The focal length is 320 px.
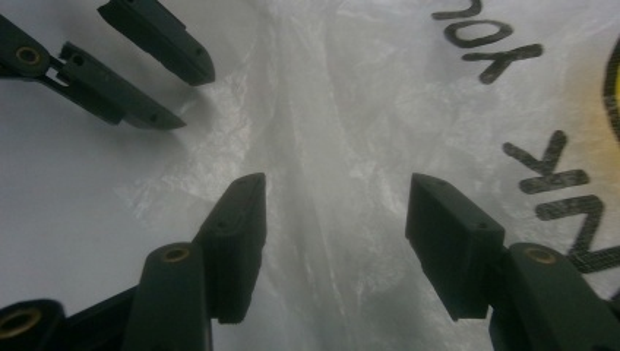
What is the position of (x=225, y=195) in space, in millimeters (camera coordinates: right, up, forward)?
(-23, -5, 88)

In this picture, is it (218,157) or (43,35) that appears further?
(43,35)

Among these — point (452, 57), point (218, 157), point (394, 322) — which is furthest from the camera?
point (452, 57)

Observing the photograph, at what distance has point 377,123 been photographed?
0.485 ft

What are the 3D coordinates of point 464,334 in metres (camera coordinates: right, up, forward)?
(0.050, -0.051, 0.102)

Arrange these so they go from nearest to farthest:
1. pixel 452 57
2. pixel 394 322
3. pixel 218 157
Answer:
1. pixel 394 322
2. pixel 218 157
3. pixel 452 57

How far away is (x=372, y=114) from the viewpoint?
0.149 meters

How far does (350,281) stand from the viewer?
12.4cm

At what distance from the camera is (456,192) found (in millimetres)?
87

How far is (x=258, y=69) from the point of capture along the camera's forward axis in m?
0.157

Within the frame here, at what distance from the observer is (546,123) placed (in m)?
0.149

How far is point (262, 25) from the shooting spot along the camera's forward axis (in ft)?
0.547

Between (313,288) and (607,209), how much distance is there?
5.12 inches

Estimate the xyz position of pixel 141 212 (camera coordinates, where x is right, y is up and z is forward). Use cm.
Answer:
(-7.0, -1.5, 13.2)

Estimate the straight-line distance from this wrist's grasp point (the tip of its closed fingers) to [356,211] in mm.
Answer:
25

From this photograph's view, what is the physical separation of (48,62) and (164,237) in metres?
0.072

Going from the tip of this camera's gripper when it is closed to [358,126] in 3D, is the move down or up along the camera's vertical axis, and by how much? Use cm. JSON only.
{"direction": "up", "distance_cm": 3.2}

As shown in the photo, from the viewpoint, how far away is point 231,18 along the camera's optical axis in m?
0.168

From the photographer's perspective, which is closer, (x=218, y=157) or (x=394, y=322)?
(x=394, y=322)

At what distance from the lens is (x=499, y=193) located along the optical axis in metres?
0.137

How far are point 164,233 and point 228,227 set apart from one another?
0.233 feet

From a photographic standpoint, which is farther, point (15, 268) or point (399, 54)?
point (399, 54)

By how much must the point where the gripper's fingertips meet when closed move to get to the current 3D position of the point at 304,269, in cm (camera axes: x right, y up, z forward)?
(-1.1, -2.8, 1.3)

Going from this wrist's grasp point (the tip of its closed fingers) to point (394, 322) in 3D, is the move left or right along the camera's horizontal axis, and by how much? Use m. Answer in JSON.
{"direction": "right", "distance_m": 0.023}

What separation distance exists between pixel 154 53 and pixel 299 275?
0.361ft

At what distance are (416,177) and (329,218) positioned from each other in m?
0.046
